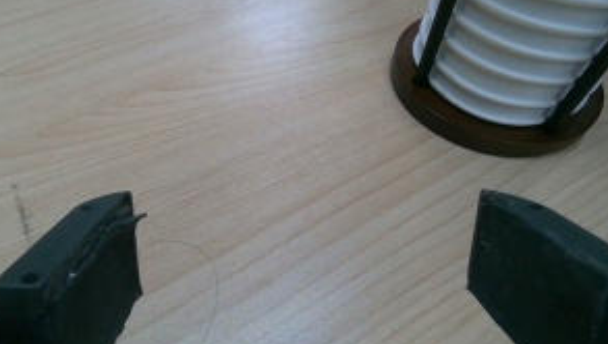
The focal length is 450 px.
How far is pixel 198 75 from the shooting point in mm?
244

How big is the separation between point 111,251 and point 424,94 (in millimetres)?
189

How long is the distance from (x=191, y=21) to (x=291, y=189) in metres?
0.14

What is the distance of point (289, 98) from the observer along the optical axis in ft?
0.78

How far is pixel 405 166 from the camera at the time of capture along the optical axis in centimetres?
21.8

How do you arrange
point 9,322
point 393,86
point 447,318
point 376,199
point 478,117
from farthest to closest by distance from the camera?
point 393,86 > point 478,117 > point 376,199 > point 447,318 > point 9,322

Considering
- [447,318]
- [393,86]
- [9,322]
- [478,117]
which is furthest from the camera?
[393,86]

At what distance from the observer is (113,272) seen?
3.20 inches

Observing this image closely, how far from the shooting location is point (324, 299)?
173 millimetres

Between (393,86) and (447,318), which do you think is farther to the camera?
(393,86)

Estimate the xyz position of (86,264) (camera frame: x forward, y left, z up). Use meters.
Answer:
(0.070, 0.036, -0.015)

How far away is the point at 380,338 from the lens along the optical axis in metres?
0.17

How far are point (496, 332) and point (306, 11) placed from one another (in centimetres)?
21.1

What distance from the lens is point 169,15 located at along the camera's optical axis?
274mm

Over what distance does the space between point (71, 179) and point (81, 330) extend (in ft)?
0.47

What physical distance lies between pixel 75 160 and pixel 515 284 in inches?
7.33

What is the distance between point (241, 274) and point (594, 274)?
0.418ft

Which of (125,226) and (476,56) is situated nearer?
(125,226)

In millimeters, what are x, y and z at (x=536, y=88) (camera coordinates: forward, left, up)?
(207, -100, 36)

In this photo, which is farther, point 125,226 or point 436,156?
point 436,156

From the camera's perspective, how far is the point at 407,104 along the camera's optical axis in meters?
0.24

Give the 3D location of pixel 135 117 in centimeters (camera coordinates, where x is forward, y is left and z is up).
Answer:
(22.0, 8.5, 2.8)

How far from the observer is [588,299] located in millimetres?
71
